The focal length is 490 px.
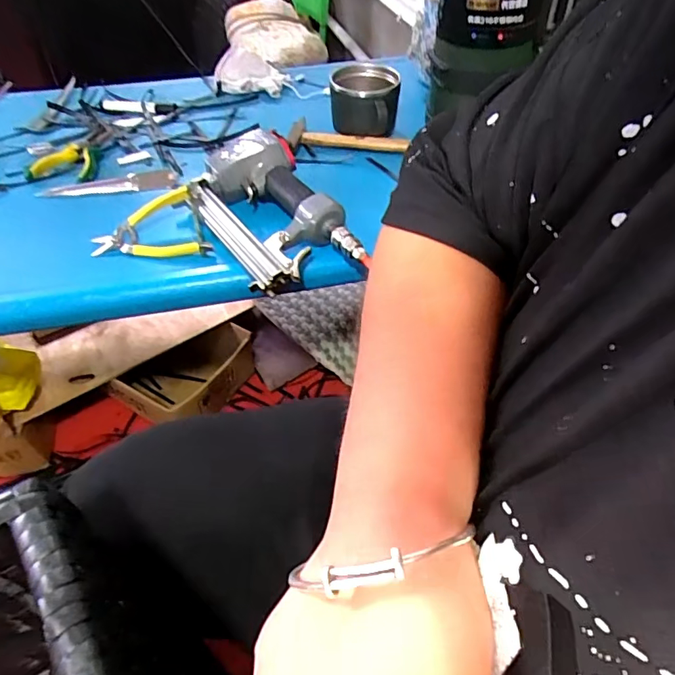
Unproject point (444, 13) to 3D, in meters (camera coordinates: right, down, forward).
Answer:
(0.144, -0.436, 0.653)

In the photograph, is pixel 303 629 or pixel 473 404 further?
pixel 473 404

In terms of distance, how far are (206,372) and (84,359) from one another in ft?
0.790

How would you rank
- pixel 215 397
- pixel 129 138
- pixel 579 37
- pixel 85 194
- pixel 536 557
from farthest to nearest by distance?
pixel 215 397, pixel 129 138, pixel 85 194, pixel 579 37, pixel 536 557

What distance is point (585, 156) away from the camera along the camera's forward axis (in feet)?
0.642

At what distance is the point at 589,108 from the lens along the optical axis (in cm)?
19.3

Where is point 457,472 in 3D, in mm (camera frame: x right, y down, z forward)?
(46, 51, 184)

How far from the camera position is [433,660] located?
148 mm

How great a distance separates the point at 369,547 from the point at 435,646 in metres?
0.036

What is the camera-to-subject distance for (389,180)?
2.325 ft

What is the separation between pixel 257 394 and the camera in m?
1.057

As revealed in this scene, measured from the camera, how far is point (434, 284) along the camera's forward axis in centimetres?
24.5

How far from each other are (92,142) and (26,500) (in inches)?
26.81

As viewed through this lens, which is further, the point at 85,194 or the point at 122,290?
the point at 85,194

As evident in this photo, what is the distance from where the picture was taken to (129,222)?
58.1 cm

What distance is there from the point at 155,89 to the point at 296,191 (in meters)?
0.524

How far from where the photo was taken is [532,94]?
0.734 feet

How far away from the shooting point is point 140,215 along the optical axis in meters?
0.591

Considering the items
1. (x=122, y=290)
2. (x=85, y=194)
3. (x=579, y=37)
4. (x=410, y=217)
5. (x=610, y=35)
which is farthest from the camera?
(x=85, y=194)

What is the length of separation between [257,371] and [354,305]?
0.254 metres

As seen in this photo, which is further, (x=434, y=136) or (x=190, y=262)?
(x=190, y=262)

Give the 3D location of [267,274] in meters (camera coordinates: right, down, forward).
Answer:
(-0.074, -0.067, 0.511)

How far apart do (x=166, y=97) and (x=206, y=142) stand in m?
0.194
